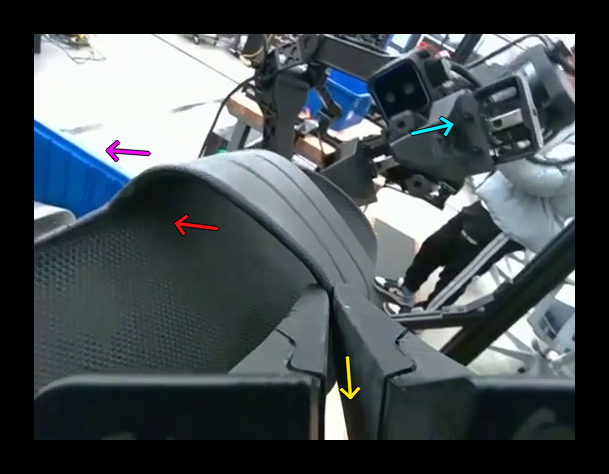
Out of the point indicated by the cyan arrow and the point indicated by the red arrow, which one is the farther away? That would be the point indicated by the cyan arrow.
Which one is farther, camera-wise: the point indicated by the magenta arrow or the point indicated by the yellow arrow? The point indicated by the magenta arrow is deeper.
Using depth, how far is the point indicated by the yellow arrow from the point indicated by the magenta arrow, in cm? I'd say 262.5 cm.
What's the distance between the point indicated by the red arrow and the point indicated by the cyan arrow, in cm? It's about 23.3 cm.
